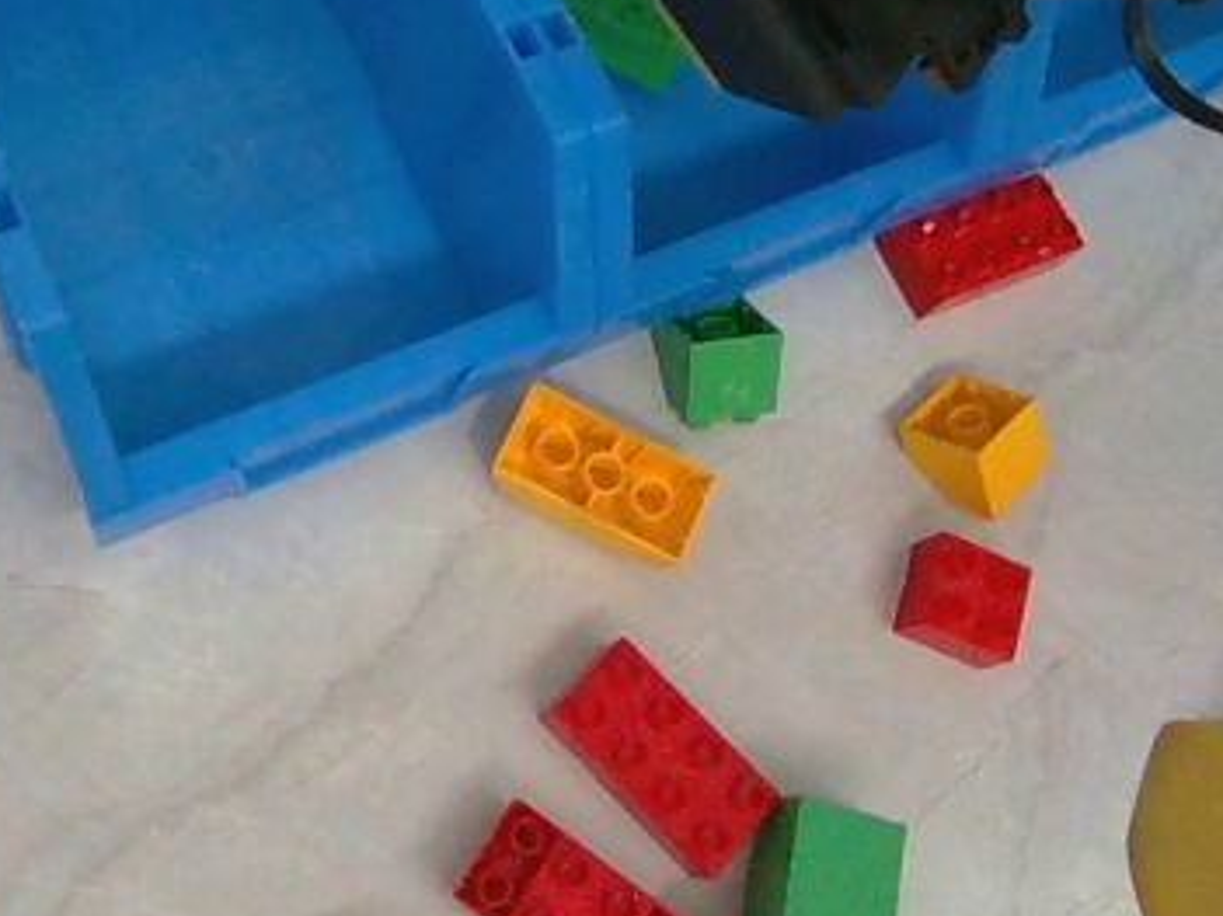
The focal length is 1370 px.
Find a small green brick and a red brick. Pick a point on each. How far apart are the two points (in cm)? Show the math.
Small green brick: pixel (726, 360), depth ~ 43.3 cm
Red brick: pixel (977, 238), depth ~ 47.5 cm
Gap in the image plane ~ 10.5 cm
Depth gap = 47.5 - 43.3 = 4.2 cm
Straight-line distance = sqrt(gap in the image plane**2 + depth gap**2) = sqrt(10.5**2 + 4.2**2) = 11.3 cm
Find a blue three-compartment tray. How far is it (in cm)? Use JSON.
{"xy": [245, 454], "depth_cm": 36.9}
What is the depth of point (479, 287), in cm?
44.0
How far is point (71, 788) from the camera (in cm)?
38.0
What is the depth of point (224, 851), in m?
0.38
